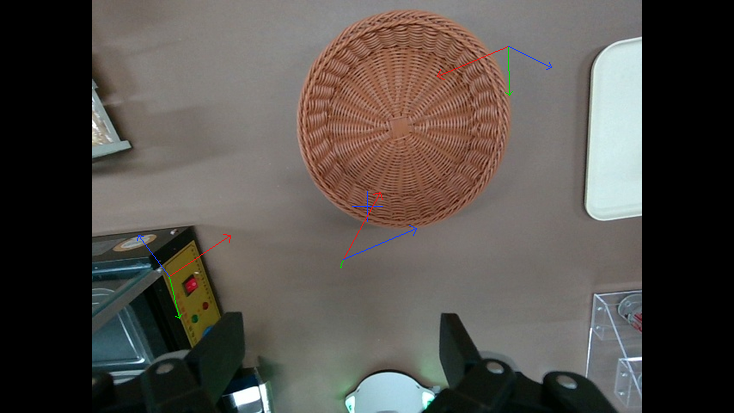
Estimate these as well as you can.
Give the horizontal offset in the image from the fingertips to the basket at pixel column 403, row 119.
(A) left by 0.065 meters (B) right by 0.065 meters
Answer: (B)
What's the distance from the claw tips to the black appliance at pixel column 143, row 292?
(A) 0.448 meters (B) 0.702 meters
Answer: (A)
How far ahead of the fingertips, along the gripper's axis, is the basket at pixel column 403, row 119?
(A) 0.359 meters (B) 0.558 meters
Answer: (A)
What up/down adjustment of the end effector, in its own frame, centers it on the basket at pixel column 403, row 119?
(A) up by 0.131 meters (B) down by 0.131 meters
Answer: (A)
